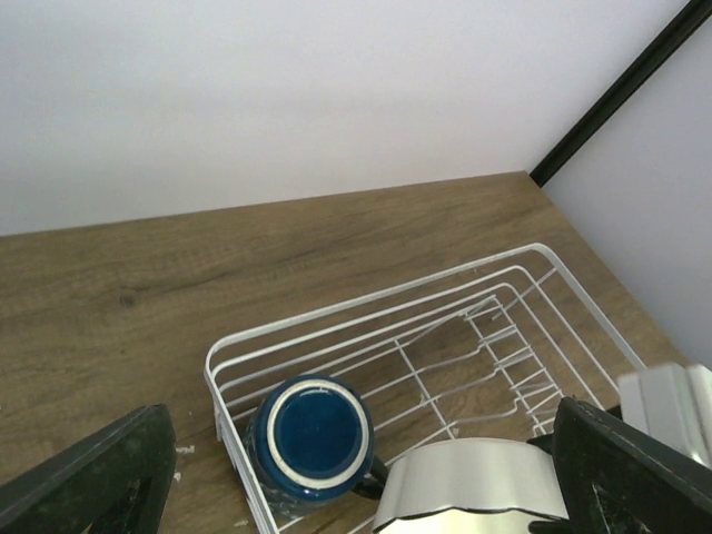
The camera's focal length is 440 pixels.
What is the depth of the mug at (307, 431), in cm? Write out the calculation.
Physical size ≈ 8.0 cm
Opposite edges: (287, 380), (335, 498)
Size in pixels = √((335 − 287)² + (498 − 380)²) = 127 px
Depth = focal length × physical size ÷ size in pixels = 440 × 8.0 ÷ 127 = 27.7 cm
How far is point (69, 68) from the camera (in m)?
0.297
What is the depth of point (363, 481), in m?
0.323
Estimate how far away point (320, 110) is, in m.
0.449
